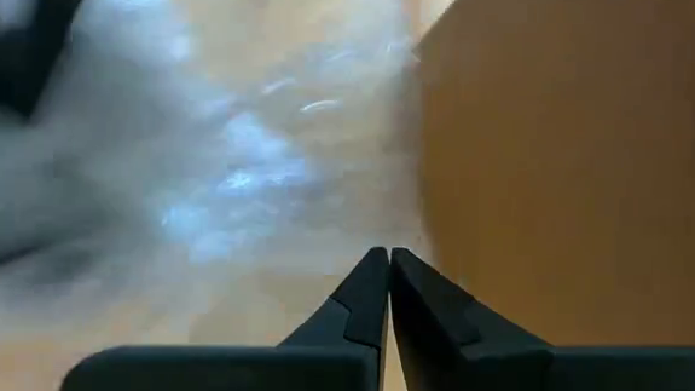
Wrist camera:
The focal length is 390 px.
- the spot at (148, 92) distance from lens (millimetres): 205
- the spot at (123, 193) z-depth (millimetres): 191
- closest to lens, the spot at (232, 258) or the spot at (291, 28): spot at (232, 258)
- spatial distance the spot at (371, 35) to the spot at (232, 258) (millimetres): 170
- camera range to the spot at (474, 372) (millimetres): 49
